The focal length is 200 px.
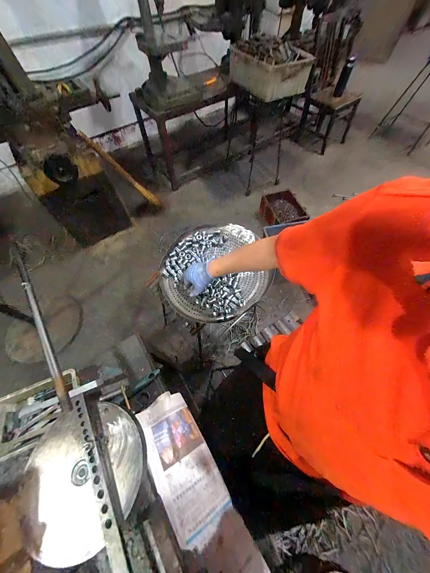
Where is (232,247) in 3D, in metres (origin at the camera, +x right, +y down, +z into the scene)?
(0.066, -0.151, 0.769)

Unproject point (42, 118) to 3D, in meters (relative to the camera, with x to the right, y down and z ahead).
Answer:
(-0.914, -0.892, 1.037)

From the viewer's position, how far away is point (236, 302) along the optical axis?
65.3cm

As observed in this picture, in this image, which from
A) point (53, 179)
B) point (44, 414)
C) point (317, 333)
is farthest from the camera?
point (53, 179)

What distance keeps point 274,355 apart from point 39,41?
9.220 ft

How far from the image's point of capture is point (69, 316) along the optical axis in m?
1.297

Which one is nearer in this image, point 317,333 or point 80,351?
point 317,333

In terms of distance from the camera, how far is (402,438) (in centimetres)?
18.1

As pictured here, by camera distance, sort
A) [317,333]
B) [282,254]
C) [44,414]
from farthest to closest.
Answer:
[44,414], [282,254], [317,333]

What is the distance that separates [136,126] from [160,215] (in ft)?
4.369

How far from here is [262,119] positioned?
1251 millimetres

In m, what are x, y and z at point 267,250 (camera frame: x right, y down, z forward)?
(0.111, -0.077, 0.427)

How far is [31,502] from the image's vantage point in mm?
317

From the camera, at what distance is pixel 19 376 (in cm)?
114.5

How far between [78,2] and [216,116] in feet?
4.130

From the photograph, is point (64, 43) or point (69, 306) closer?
point (69, 306)

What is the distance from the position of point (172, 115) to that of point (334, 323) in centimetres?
197.1

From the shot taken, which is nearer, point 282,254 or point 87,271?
point 282,254

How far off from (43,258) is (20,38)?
181.5 centimetres

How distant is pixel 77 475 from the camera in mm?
324

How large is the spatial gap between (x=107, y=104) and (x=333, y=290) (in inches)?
71.10

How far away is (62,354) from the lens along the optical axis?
1178mm

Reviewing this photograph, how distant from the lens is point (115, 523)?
0.292 metres
